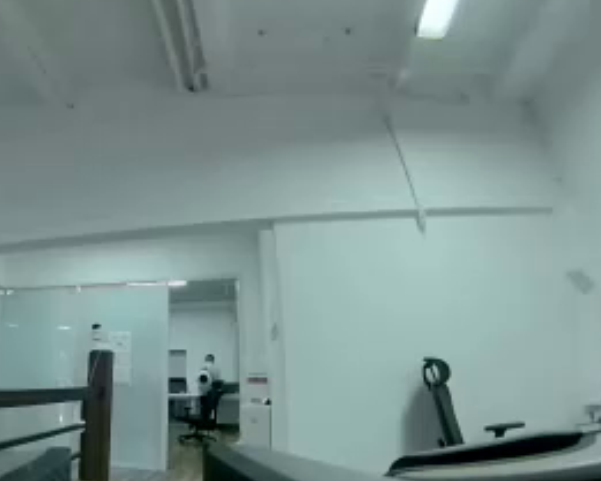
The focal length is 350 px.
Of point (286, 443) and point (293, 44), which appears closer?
point (286, 443)

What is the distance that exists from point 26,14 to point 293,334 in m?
2.780

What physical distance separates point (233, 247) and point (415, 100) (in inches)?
94.95

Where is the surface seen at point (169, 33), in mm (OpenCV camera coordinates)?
(-747, -1402, 2056)

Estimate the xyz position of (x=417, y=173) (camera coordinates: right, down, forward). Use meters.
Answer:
(0.832, -0.464, 2.618)

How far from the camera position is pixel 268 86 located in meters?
2.693

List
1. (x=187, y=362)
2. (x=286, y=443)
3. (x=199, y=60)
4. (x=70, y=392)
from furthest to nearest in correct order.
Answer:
(x=187, y=362), (x=199, y=60), (x=286, y=443), (x=70, y=392)

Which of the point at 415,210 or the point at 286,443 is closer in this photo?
the point at 286,443

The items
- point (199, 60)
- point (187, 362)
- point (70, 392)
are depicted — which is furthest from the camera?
point (187, 362)

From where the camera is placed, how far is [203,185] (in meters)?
2.344

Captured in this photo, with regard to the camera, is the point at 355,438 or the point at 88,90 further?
the point at 88,90

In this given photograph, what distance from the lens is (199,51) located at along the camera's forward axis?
2288 millimetres

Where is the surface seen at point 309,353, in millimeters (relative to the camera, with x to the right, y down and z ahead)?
(78, 660, 2081)

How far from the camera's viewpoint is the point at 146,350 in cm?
355.8

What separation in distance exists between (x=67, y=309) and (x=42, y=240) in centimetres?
196.9

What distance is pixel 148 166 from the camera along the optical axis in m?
2.338

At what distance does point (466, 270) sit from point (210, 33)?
2.284 meters

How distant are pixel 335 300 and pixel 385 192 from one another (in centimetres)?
82.8

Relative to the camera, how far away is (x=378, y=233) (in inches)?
95.87

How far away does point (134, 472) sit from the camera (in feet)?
9.308

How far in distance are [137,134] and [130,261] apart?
195.6cm

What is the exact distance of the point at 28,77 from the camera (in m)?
1.989

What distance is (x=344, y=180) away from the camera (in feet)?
8.231
